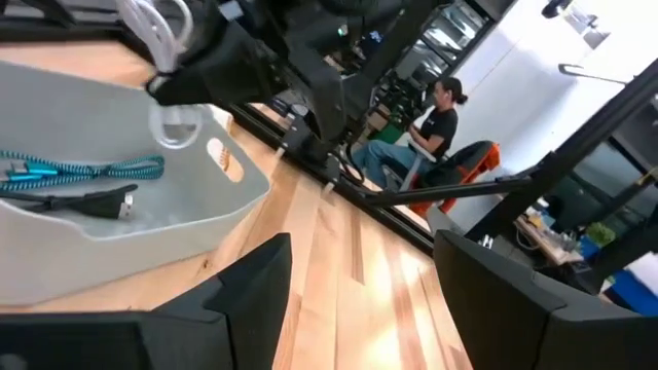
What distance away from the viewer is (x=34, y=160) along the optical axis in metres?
0.246

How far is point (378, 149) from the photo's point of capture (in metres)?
2.452

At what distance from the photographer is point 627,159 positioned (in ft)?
15.165

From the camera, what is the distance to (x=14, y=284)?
177 millimetres

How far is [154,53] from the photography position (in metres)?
0.209

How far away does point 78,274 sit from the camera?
197 millimetres

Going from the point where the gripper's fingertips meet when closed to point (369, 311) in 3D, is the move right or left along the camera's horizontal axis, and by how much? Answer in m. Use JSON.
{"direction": "right", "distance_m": 0.035}

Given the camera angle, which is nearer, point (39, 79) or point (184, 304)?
point (184, 304)

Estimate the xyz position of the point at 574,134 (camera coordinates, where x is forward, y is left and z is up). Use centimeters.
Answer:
(57.3, -42.0, 9.4)

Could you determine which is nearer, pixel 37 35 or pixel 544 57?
pixel 37 35

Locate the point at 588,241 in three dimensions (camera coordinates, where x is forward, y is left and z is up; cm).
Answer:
(299.5, -233.0, -48.1)

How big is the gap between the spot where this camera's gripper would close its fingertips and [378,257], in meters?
0.437

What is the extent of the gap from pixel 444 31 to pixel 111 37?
4.840 metres

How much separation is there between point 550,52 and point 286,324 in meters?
4.921

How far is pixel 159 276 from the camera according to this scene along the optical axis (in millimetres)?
258

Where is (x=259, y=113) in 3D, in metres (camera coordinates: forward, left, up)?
(0.623, 0.136, 0.140)

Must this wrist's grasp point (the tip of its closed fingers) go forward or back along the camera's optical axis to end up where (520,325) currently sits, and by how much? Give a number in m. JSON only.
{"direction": "back", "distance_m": 0.045}

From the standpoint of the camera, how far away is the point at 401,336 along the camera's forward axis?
15.95 inches

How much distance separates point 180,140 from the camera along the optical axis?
0.268 m

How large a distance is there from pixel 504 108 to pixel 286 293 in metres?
4.789

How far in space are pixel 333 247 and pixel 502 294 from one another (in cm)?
40.2

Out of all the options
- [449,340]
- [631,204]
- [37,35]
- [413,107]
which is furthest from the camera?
[631,204]

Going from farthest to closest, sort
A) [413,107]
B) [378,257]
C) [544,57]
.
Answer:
[544,57]
[413,107]
[378,257]

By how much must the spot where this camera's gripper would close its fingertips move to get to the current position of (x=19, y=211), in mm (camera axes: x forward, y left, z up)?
(38, 151, 9)

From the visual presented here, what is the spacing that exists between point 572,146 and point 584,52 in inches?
173.24

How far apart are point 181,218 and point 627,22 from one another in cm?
496.9
